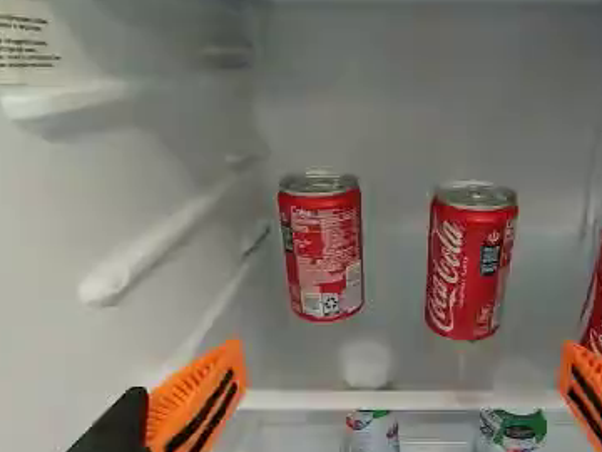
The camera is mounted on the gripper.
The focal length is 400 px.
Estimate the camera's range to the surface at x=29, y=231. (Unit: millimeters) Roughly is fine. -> Roughly 198 millimetres.
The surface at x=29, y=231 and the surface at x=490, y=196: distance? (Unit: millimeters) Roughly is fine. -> Roughly 234 millimetres.
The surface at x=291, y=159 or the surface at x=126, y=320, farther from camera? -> The surface at x=291, y=159.
